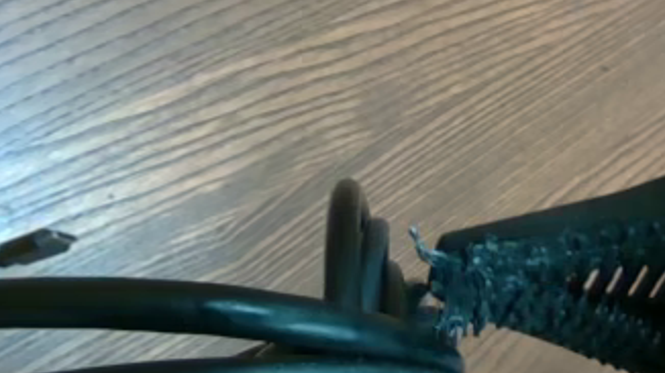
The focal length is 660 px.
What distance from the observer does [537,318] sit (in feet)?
0.40

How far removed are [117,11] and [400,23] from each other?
0.557ft

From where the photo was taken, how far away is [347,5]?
1.325 ft

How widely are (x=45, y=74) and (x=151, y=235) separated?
0.284ft

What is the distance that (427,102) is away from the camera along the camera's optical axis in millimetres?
420

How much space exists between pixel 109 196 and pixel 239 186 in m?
0.07

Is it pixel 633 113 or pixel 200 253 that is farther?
pixel 633 113

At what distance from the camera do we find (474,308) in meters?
0.12

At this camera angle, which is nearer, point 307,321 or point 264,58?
point 307,321

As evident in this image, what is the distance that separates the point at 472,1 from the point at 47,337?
1.089 feet

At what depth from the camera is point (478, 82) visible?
0.44 metres

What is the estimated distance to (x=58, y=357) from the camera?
0.961 ft

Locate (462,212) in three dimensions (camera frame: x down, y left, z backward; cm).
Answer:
(1.7, -8.2, -41.7)

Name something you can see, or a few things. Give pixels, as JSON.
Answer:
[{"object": "cables", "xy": [123, 306]}]

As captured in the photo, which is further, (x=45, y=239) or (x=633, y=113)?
(x=633, y=113)

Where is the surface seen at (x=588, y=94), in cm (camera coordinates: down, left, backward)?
(-6.8, -19.2, -49.5)

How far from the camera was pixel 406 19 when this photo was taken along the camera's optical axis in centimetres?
42.4

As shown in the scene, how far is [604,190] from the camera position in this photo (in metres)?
0.49
